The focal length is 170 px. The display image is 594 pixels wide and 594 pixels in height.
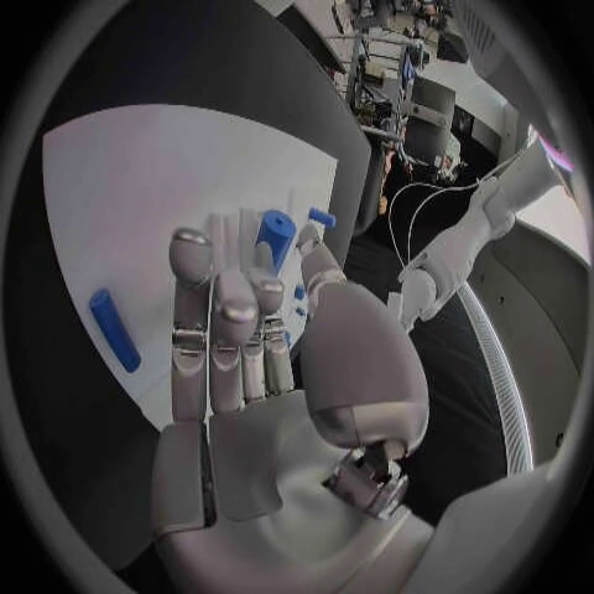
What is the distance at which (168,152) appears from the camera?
71mm

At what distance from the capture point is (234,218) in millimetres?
139

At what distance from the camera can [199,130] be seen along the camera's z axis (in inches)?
3.15

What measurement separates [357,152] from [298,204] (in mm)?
314

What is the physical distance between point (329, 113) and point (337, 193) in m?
0.163

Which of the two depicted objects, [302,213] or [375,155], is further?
[375,155]

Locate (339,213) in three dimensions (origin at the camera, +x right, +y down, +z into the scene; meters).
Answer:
(0.128, -0.179, 0.419)

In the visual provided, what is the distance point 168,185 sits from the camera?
0.262ft

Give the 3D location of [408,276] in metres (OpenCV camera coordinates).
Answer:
(0.246, -0.033, 0.301)

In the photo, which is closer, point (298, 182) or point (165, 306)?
point (165, 306)

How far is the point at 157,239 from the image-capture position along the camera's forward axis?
87 mm

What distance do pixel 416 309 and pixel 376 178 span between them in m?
1.287

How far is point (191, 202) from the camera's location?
0.099 metres

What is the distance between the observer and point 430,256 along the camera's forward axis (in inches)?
11.44

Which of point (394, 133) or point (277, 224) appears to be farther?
point (394, 133)

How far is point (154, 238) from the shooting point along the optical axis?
0.277ft

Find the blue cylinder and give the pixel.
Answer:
(274, 239)

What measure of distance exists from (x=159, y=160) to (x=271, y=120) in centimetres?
11.5
